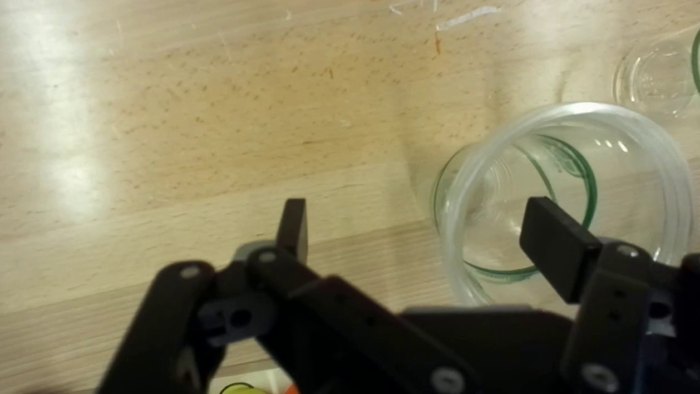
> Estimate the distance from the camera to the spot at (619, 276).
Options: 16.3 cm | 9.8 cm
9.8 cm
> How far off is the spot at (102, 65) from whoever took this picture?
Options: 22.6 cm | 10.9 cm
22.6 cm
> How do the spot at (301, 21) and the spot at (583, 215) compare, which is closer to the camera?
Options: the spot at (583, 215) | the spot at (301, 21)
the spot at (301, 21)
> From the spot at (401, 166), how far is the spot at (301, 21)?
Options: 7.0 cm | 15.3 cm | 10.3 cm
10.3 cm
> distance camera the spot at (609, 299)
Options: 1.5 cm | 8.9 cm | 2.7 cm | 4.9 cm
8.9 cm
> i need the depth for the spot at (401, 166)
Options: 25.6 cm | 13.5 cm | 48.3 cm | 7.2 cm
25.6 cm
